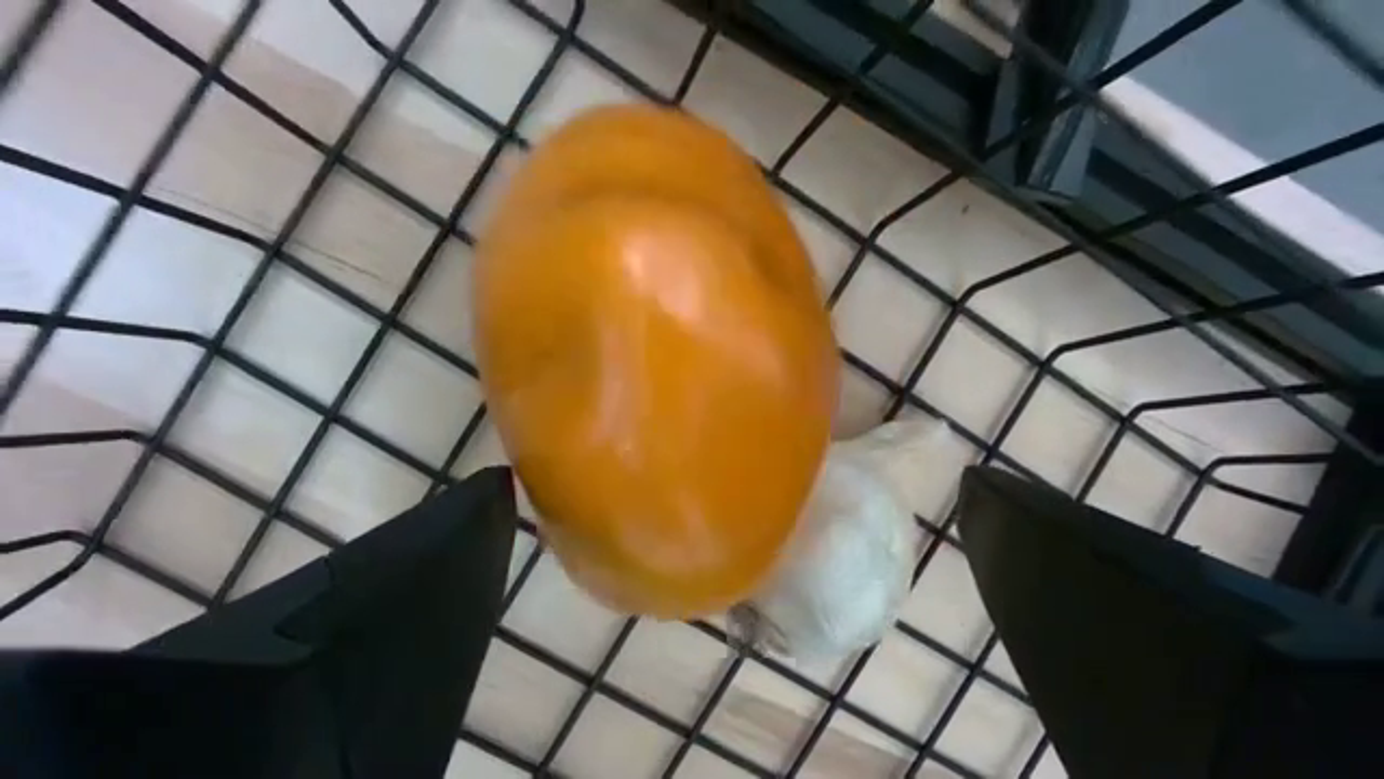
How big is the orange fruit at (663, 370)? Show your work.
Real span ≈ 8.2 cm
Endpoints: (567, 122), (750, 592)
Span in pixels = √((750 − 567)² + (592 − 122)²) = 504 px
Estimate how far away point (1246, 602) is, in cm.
6.4
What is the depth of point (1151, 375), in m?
0.18
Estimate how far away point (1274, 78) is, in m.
0.17
